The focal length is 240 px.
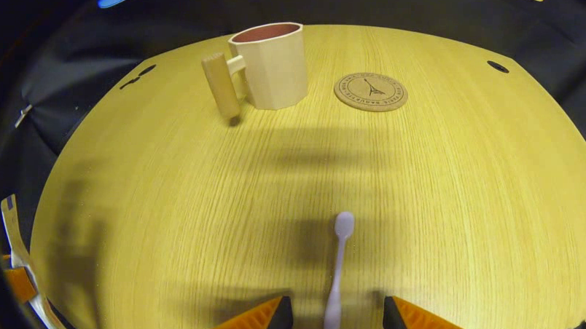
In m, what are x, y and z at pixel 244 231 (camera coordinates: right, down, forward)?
(-0.040, 0.059, 0.177)

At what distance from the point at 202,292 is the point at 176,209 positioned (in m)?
0.090

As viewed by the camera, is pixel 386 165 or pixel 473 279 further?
pixel 386 165

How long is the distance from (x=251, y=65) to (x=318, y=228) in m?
0.181

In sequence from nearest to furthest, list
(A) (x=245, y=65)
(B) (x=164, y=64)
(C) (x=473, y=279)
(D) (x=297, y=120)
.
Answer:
1. (C) (x=473, y=279)
2. (A) (x=245, y=65)
3. (D) (x=297, y=120)
4. (B) (x=164, y=64)

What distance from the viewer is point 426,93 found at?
262 mm

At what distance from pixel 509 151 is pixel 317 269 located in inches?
10.39

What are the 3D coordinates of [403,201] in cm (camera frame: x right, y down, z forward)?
(9.1, 3.3, 17.5)

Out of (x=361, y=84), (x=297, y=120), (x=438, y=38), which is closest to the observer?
(x=297, y=120)

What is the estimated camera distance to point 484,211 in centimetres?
15.2

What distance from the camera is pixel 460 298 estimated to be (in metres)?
0.111

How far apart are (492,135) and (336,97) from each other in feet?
0.656

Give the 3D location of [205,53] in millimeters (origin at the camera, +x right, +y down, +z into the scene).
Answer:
(-204, -289, 445)

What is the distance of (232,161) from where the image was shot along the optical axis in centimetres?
22.7

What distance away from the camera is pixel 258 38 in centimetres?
23.7

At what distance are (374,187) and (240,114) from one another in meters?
0.176

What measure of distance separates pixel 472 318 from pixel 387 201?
5.27 inches

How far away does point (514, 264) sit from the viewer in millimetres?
113

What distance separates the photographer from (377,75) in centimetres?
29.3

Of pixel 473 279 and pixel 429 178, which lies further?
pixel 429 178

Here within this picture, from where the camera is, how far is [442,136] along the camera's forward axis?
0.213m

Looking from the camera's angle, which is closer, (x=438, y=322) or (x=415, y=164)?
(x=438, y=322)

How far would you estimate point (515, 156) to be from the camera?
181 mm
